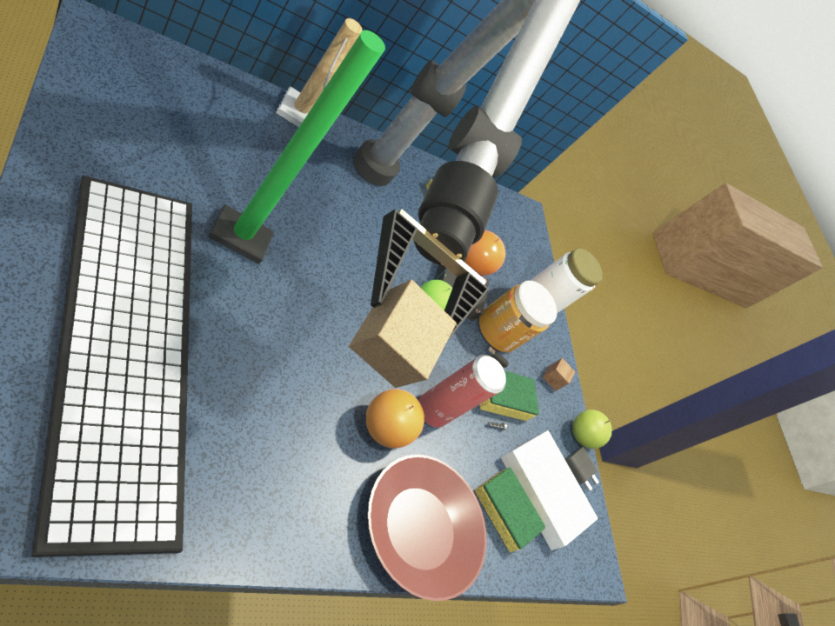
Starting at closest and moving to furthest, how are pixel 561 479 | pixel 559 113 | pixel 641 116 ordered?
1. pixel 561 479
2. pixel 559 113
3. pixel 641 116

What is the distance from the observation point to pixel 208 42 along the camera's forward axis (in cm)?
110.9

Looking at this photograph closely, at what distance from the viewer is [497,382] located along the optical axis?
84.7 cm

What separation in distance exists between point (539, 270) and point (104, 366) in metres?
0.80

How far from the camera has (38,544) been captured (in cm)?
59.1

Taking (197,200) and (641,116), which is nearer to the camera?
(197,200)

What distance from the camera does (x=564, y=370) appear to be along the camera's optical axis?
43.40 inches

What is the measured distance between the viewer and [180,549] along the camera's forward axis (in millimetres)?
656

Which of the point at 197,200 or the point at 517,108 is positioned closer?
the point at 517,108

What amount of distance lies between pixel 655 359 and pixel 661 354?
0.07m

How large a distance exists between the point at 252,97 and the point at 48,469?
64.4 centimetres

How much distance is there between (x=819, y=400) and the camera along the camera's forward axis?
3.24m

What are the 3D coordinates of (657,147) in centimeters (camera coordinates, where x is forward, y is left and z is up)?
(421.5, -151.9, 104.7)

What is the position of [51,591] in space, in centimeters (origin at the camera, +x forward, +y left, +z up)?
(132.8, 72.8, -55.5)

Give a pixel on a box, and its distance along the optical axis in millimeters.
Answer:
(404, 336), 591 millimeters

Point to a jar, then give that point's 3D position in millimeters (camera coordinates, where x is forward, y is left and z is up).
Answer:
[571,277], at (1073, -247, 57)

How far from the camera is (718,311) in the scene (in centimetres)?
359.0

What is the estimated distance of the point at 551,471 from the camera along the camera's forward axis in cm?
97.8

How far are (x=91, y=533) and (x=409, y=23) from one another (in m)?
0.89
